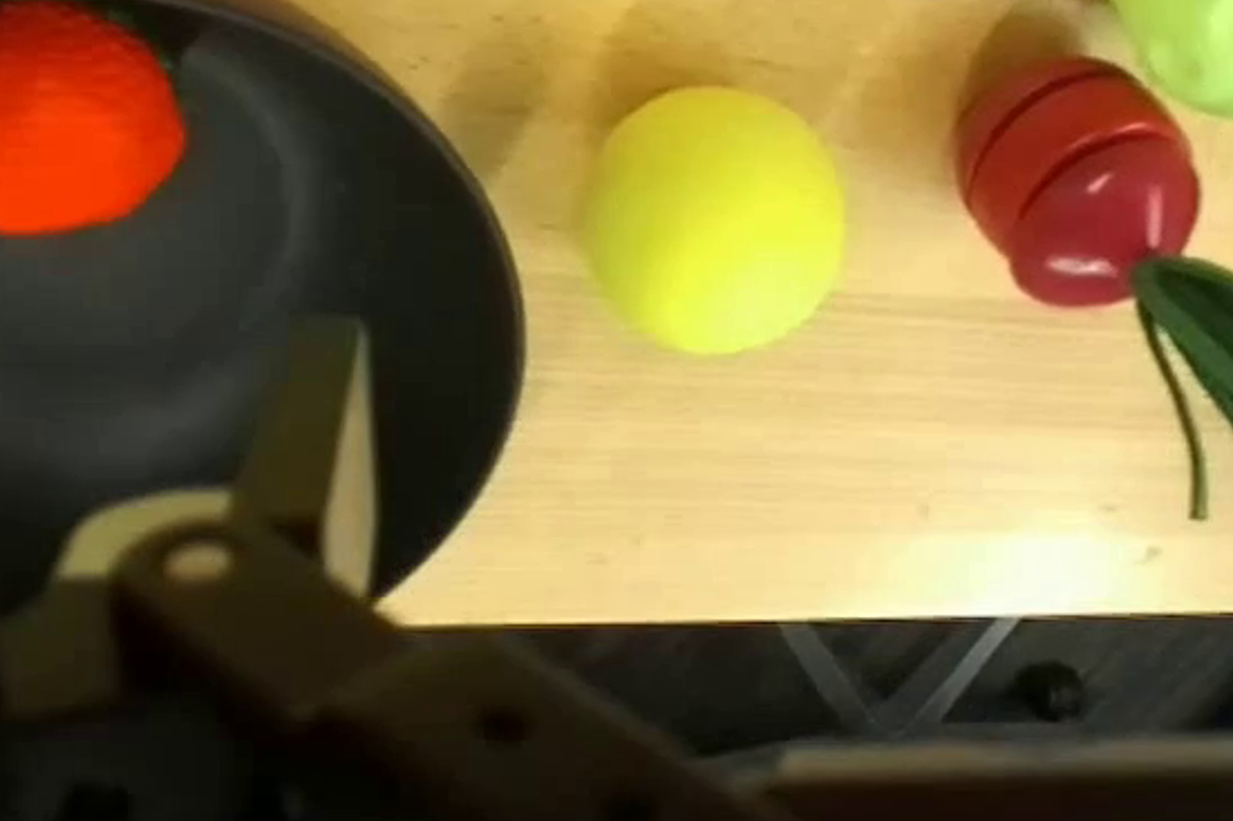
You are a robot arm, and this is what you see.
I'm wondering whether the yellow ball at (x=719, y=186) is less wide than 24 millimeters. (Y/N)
N.
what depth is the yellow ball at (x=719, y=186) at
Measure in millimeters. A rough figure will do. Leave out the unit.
341
